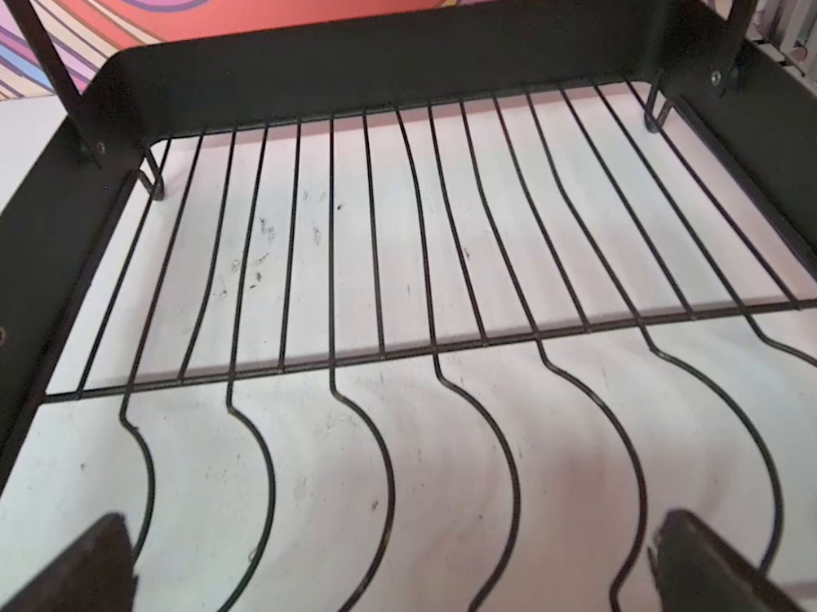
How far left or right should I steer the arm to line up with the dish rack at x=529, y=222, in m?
right 0.052 m

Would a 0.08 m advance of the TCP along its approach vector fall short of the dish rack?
yes

